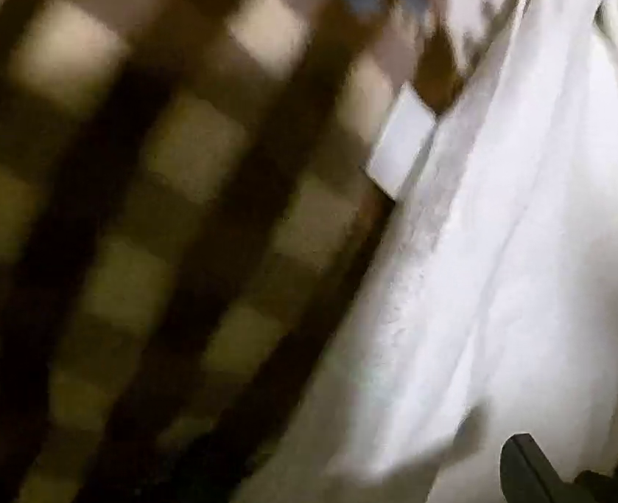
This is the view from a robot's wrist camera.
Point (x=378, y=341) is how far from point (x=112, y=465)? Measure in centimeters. 6.7 centimeters
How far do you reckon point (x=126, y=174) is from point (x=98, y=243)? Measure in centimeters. 1.3 centimeters
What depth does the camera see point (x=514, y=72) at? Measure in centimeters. 11.6 centimeters
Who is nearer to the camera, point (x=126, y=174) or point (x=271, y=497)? Point (x=126, y=174)
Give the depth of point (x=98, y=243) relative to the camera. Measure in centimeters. 7.6 centimeters
